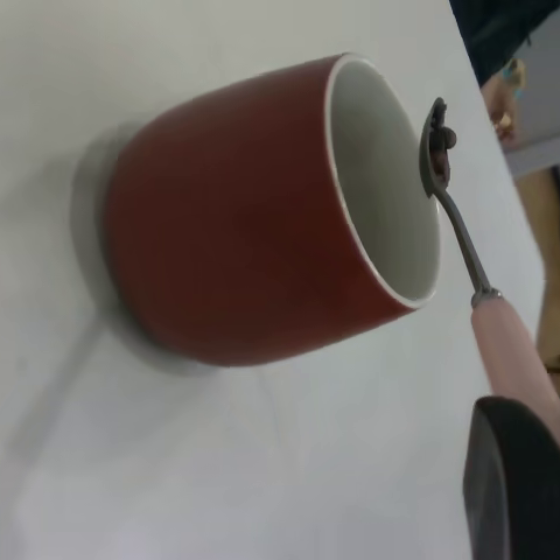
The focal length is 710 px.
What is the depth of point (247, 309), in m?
0.211
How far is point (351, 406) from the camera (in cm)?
34.8
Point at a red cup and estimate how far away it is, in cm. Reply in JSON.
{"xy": [271, 218], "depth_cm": 19.4}
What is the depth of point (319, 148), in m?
0.186
